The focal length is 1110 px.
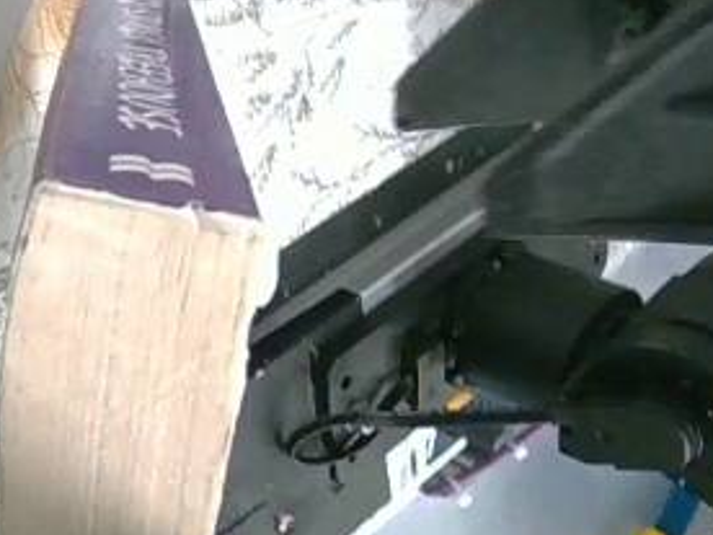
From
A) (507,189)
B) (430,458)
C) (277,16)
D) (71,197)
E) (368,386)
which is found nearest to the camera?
(71,197)

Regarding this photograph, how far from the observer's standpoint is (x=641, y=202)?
219mm

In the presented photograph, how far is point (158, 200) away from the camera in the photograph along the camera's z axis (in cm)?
10.2

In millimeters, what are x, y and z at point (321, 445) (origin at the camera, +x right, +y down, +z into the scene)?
(-15, 74, 465)

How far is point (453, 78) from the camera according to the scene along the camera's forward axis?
0.975ft

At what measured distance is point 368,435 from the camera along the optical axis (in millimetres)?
475

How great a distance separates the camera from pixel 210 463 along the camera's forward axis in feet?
0.351

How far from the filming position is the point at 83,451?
0.104 m

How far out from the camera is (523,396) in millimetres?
483

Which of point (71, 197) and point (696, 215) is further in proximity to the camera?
point (696, 215)

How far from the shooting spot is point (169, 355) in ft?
0.337

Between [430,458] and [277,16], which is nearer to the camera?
[277,16]

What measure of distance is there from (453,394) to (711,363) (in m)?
0.129

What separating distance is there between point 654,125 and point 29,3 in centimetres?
15.4

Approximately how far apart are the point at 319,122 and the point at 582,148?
0.208 m

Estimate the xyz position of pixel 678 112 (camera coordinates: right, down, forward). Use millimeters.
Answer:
(54, -26, 213)

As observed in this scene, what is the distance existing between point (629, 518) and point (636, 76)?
2.012ft

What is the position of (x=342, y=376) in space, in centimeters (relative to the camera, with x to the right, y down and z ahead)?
(-0.7, 4.4, 45.4)

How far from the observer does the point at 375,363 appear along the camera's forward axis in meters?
0.469

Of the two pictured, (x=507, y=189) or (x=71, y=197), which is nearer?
(x=71, y=197)

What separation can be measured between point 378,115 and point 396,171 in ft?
0.103

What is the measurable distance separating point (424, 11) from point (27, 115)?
0.178 m

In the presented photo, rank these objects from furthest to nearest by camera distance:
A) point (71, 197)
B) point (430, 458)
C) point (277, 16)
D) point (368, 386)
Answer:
point (430, 458)
point (368, 386)
point (277, 16)
point (71, 197)
